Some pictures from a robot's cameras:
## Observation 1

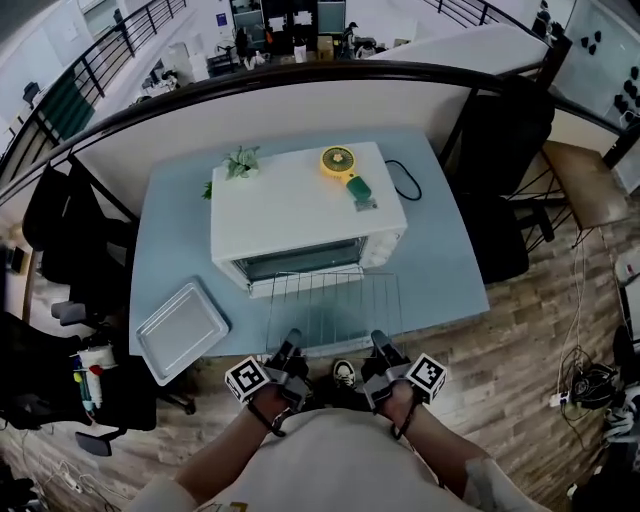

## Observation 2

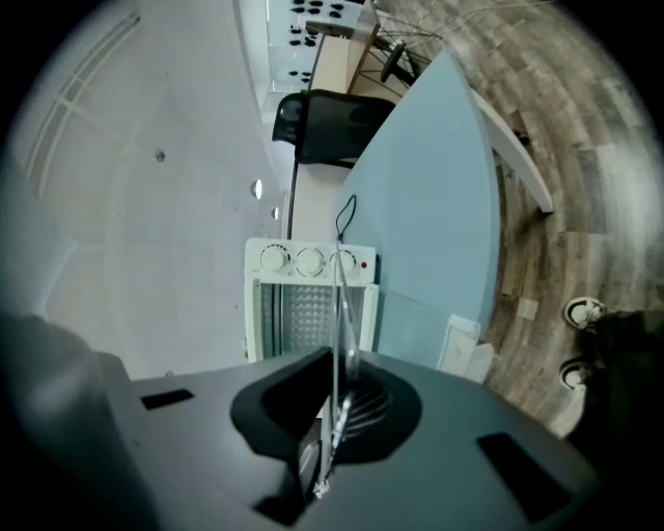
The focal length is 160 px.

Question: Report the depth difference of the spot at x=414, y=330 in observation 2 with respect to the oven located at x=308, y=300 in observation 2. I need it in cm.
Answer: -30.9 centimeters

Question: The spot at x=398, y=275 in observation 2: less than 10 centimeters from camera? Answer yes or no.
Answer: no

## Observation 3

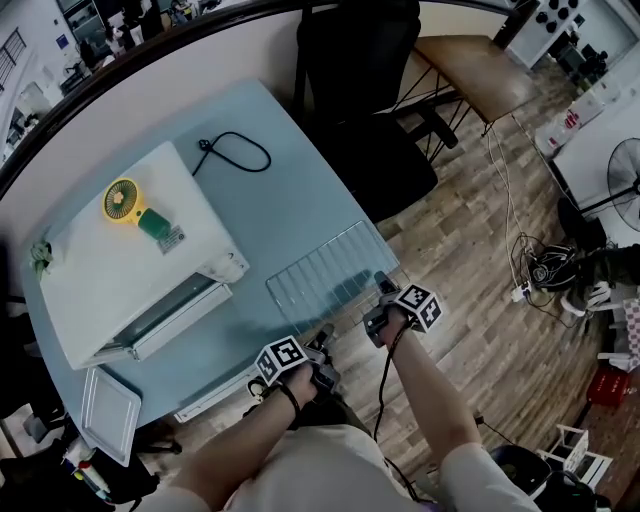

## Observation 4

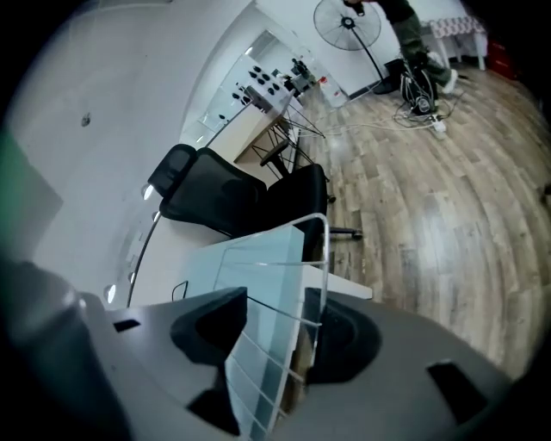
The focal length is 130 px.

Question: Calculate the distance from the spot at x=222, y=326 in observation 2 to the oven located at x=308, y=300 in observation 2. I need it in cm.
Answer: 452.3 centimeters

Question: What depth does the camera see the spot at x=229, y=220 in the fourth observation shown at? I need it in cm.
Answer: 76.4 centimeters

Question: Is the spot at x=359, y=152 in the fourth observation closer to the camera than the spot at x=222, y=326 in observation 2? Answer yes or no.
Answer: yes

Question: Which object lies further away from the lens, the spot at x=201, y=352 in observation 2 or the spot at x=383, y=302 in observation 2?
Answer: the spot at x=201, y=352 in observation 2

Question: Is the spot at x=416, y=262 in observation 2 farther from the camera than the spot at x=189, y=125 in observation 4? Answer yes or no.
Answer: no

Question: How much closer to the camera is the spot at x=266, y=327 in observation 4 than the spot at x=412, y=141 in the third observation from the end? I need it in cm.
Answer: 11.8 centimeters

